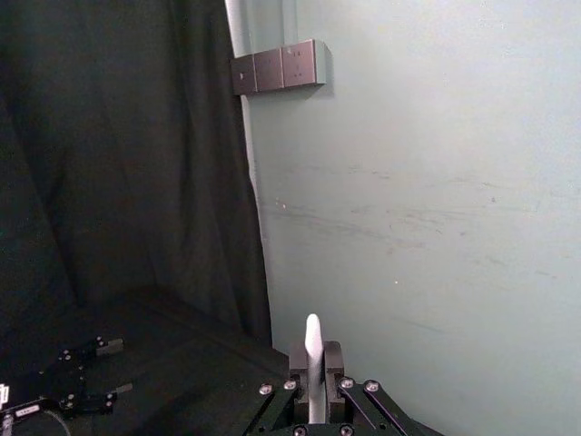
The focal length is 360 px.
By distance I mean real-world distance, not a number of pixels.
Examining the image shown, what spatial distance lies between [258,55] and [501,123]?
0.537 metres

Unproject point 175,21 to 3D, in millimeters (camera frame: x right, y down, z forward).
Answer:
(-271, -467, 840)

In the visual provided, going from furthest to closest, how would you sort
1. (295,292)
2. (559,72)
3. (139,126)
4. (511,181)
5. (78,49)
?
(295,292), (139,126), (78,49), (511,181), (559,72)

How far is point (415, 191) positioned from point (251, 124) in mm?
474

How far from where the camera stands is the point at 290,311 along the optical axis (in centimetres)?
105.6

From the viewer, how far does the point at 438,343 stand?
76.8cm

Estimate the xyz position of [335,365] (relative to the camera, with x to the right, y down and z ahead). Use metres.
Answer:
(0.018, 0.057, 0.138)

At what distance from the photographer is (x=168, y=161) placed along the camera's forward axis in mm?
897

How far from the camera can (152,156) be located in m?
0.886

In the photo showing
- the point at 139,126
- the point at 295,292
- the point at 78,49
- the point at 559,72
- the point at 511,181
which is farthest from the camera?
the point at 295,292

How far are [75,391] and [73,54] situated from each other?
2.188 feet

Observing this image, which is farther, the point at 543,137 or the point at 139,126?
the point at 139,126

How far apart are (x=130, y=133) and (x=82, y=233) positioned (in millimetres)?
264

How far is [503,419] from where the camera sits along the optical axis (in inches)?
28.40

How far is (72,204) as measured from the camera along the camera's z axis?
0.808 metres

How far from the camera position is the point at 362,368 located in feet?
3.069

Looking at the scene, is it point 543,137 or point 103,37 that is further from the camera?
point 103,37

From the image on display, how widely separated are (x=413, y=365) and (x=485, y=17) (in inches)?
28.15

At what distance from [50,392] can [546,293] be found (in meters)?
0.758

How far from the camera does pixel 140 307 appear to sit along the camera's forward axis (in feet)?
2.772

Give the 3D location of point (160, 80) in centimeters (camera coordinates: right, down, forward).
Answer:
(-30.9, -32.9, 84.7)

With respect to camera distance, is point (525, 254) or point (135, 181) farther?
point (135, 181)

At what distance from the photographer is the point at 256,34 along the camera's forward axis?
0.862 m
